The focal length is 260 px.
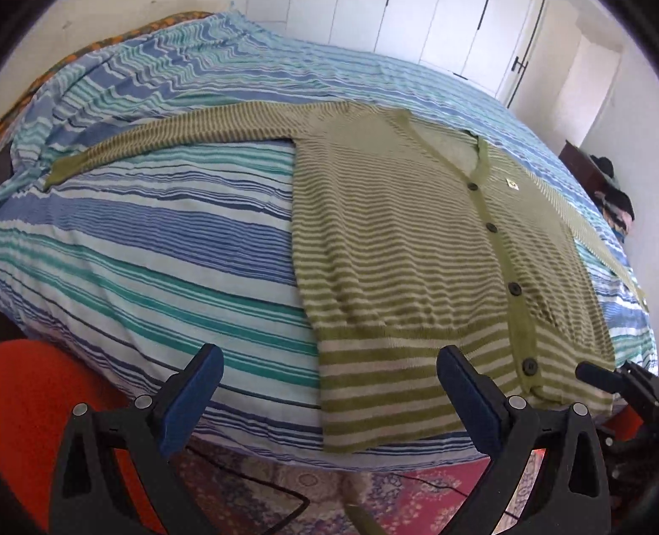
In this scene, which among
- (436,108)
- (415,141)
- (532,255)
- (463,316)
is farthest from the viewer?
(436,108)

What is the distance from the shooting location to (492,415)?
0.061 metres

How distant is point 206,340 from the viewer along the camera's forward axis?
147 mm

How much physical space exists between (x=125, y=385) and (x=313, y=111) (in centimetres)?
45.6

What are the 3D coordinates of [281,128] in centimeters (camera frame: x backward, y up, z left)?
(-32.0, 19.3, 6.6)

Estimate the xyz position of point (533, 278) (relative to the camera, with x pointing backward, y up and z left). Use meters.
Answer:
(-0.214, -0.010, -0.217)

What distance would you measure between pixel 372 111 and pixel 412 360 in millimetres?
444

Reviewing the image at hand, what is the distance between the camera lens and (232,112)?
0.343m

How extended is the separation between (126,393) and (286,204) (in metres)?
0.214

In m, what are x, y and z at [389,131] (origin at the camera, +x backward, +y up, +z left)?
(-0.379, 0.224, -0.098)

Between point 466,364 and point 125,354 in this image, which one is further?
point 125,354

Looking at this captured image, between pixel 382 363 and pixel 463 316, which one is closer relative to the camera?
pixel 382 363

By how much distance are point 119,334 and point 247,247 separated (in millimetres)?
118

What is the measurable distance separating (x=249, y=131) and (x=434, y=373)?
345 millimetres

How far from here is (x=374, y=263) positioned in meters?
0.196

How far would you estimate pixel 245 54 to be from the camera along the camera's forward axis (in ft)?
2.246

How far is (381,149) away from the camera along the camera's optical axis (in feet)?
1.074

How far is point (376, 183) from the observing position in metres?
0.268

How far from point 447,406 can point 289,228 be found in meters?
0.180

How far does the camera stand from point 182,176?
0.235 metres

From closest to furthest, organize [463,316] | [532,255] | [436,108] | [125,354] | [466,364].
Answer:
[466,364], [125,354], [463,316], [532,255], [436,108]

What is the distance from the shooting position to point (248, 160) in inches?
10.72

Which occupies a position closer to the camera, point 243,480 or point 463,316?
point 463,316
